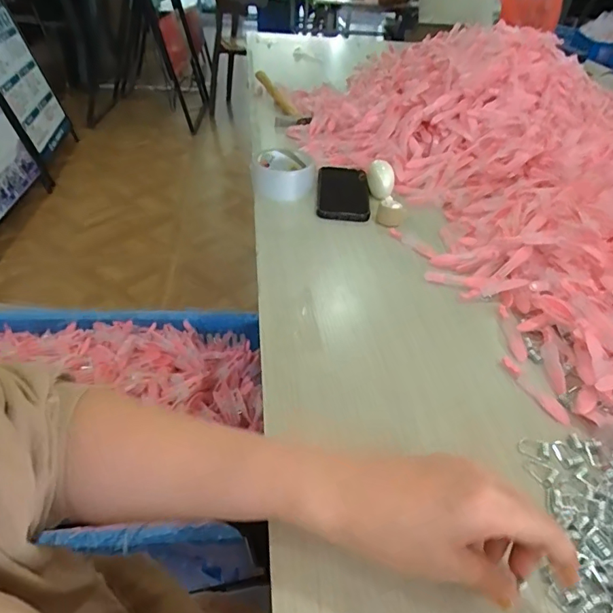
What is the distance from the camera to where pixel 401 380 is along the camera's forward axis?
0.429 m

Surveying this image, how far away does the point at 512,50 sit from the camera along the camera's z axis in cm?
85.6

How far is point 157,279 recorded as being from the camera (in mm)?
1616

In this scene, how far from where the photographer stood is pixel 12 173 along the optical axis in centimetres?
159.6

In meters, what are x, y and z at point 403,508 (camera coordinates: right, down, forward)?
(0.052, 0.109, 0.250)

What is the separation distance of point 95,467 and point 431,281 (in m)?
0.392

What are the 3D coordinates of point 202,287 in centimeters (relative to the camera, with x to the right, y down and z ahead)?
(-36.3, -6.5, 162.4)

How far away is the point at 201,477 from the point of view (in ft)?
0.953

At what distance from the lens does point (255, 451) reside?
0.293m

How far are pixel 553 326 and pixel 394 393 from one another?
0.630ft

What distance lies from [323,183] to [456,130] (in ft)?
0.830

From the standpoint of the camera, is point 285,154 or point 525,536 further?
point 285,154

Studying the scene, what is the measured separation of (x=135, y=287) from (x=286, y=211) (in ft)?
3.676

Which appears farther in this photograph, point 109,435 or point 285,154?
point 285,154

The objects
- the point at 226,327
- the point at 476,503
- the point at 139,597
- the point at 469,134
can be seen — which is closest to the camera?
the point at 476,503

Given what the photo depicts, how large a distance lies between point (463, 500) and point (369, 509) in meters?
0.050

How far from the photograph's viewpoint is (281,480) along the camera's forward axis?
276 mm

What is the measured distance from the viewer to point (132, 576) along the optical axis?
0.411 m

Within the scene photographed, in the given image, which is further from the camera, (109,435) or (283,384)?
(283,384)

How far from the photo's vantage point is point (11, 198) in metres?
1.586

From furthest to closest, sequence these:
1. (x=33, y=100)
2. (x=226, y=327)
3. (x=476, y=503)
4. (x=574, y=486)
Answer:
(x=33, y=100), (x=226, y=327), (x=574, y=486), (x=476, y=503)

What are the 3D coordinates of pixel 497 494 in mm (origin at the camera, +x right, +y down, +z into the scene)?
(100, 99, 244)

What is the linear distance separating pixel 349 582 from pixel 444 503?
0.090 m
